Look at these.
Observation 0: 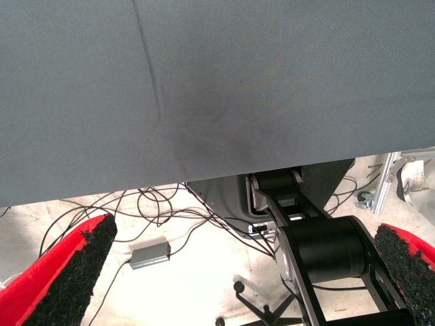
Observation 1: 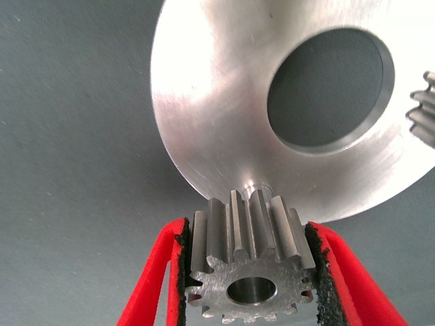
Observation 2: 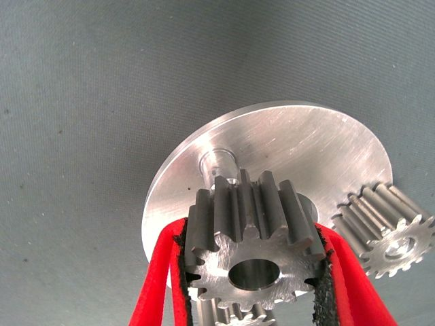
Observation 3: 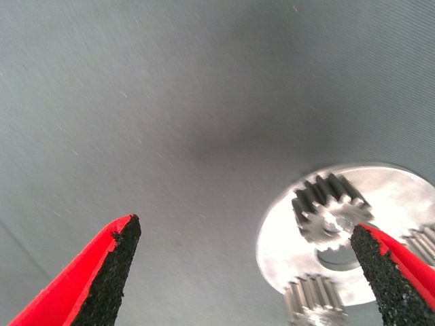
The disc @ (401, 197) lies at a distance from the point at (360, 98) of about 7.8 centimeters.
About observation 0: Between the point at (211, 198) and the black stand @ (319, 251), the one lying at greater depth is the point at (211, 198).
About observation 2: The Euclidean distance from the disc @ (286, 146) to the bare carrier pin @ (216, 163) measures 3.4 centimeters.
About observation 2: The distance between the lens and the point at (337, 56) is 10.9 centimeters.
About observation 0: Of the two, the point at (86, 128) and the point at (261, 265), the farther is the point at (261, 265).
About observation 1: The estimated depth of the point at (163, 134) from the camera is 10.5 centimeters.
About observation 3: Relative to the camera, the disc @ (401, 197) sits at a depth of 17.8 centimeters.
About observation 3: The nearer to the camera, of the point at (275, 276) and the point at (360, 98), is the point at (360, 98).
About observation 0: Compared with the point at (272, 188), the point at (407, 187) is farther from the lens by 40.8 centimeters.
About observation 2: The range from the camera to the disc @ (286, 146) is 12.1 centimeters.
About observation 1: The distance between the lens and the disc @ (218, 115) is 10.3 centimeters.
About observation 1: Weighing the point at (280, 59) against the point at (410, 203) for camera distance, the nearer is the point at (280, 59).
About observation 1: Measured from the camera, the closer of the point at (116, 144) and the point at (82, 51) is the point at (82, 51).
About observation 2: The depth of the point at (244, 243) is 7.3 centimeters.
